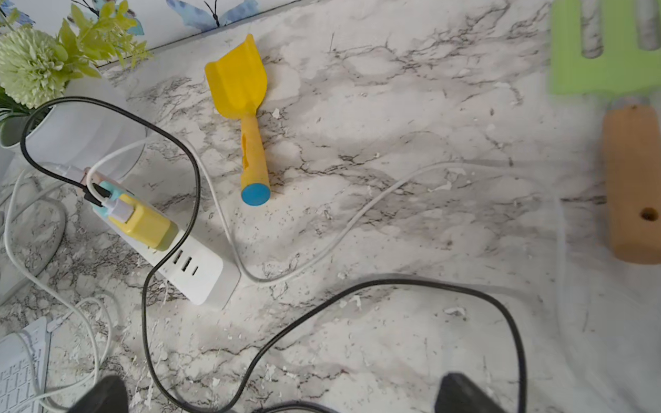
Of the pair the spot at (x=261, y=137) and the green toy rake seen at (x=628, y=62), the one farther out is the spot at (x=261, y=137).
Subtracting the depth of the spot at (x=477, y=344) from that of the spot at (x=185, y=250) gives 0.07 m.
In this photo, of the spot at (x=47, y=73) and the spot at (x=240, y=87), the more distant one is the spot at (x=240, y=87).
The front-to-back separation from the spot at (x=380, y=266) back to the spot at (x=162, y=209) is 0.11 m.
The distance between the camera and the yellow toy shovel seen at (x=240, y=101) comes out to 0.38 m.
Measured in 3D, the distance from the yellow toy shovel seen at (x=240, y=101) to the spot at (x=47, y=73) is 0.18 m.
